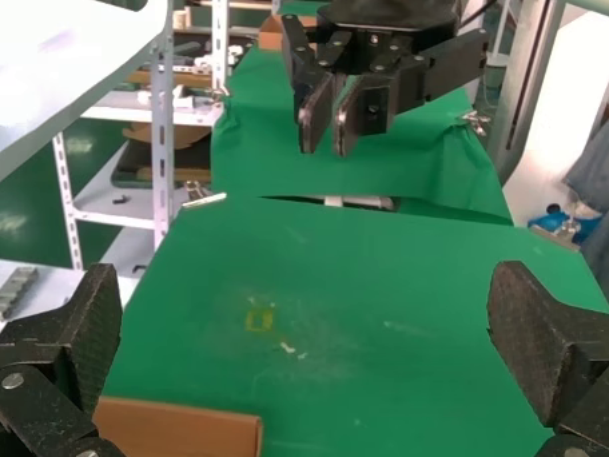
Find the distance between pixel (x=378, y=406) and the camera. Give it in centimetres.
~60.5 cm

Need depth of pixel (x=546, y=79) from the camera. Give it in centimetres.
~192.4 cm

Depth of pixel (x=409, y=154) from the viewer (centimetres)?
~149.8 cm

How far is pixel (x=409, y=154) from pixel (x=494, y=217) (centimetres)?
~25.9 cm

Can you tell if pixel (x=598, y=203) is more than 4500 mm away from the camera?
No

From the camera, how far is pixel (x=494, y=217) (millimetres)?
~1440 mm

